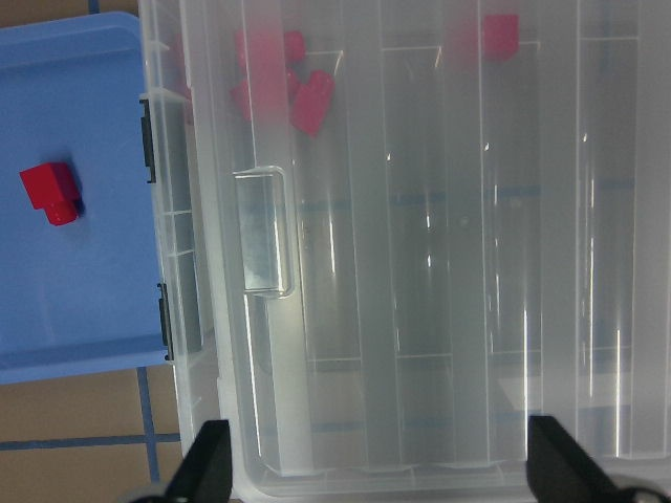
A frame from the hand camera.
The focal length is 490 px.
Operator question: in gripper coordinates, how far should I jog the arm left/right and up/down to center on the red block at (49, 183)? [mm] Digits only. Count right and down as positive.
[-285, -89]
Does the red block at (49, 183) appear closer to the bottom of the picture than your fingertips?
no
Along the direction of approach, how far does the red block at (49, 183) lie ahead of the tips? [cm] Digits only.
30.3
